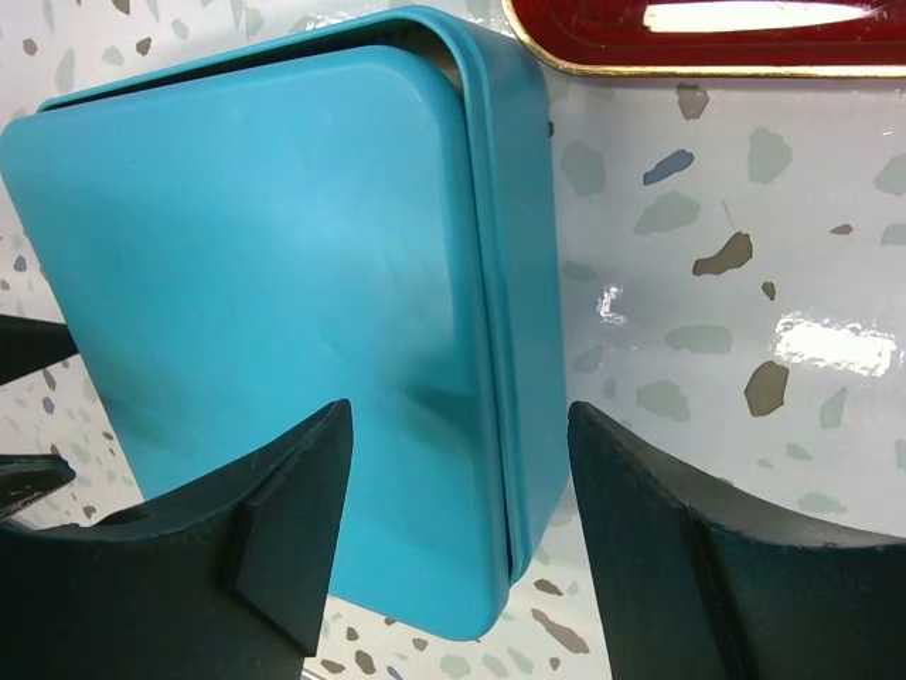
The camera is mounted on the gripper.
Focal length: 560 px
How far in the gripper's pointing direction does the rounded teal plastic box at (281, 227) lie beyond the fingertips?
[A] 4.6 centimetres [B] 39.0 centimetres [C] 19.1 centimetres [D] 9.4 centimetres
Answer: [A]
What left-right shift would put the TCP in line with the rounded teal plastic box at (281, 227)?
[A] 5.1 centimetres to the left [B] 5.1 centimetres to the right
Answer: [A]
